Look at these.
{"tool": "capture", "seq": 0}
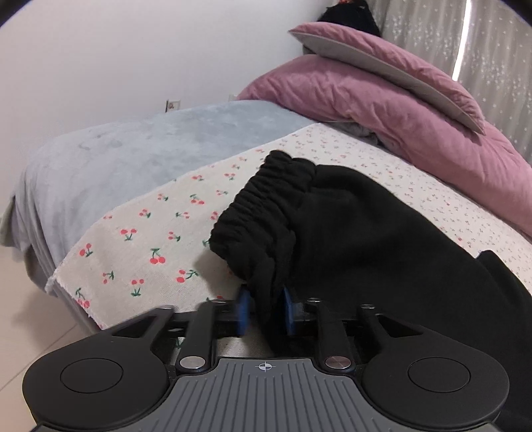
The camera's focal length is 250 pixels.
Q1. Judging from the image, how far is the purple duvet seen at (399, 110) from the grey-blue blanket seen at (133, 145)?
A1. around 24.1 in

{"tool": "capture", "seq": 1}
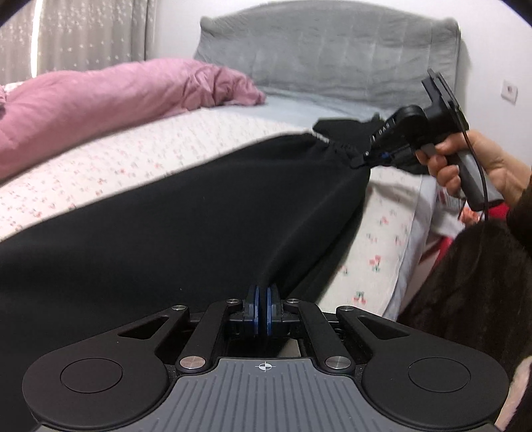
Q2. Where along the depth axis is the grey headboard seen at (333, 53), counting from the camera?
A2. around 36.6 in

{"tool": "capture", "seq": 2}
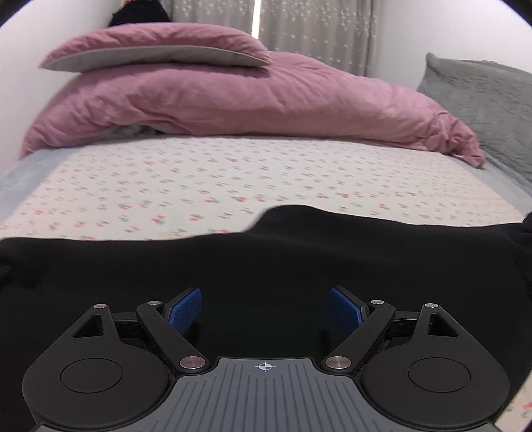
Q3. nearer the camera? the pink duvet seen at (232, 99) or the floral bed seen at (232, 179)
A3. the floral bed

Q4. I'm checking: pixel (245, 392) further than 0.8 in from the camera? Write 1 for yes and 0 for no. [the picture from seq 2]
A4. 1

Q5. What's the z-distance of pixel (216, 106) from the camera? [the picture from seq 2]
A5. around 19.9 in

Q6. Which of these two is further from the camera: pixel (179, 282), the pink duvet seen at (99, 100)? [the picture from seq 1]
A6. the pink duvet seen at (99, 100)

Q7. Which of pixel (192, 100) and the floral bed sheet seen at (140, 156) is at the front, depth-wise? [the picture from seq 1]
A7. the floral bed sheet seen at (140, 156)

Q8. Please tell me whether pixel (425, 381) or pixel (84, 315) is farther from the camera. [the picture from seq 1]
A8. pixel (84, 315)

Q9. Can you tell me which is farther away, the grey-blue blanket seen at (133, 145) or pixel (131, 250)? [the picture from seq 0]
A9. the grey-blue blanket seen at (133, 145)

